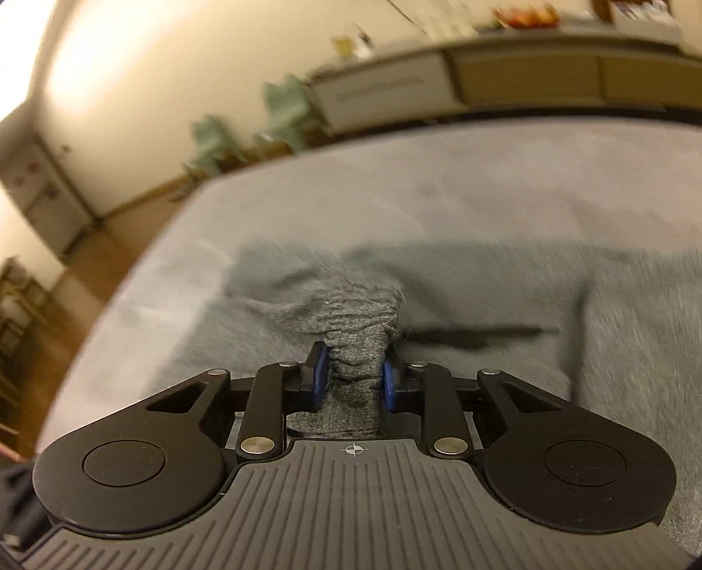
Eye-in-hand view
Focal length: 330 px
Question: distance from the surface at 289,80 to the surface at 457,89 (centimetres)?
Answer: approximately 94.1 cm

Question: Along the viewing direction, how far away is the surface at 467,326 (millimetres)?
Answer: approximately 162 mm

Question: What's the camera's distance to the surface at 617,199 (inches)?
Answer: approximately 7.2 in

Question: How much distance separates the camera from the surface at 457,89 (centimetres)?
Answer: approximately 106.9 cm

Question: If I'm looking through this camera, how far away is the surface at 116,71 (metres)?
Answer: approximately 1.622 m

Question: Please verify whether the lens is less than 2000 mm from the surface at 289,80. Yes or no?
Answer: yes

